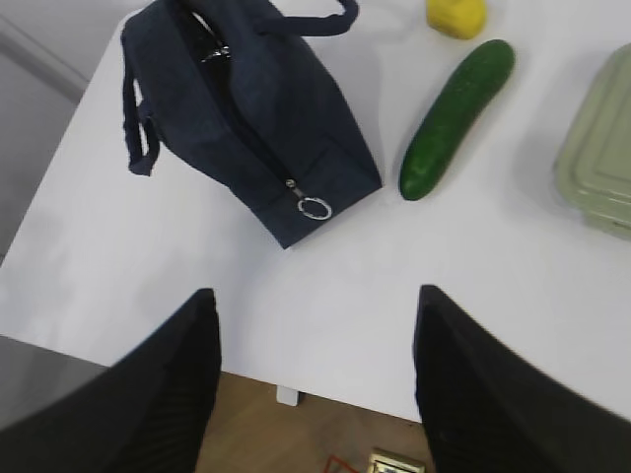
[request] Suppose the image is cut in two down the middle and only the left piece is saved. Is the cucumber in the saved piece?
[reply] no
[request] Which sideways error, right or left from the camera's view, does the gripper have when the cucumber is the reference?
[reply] left
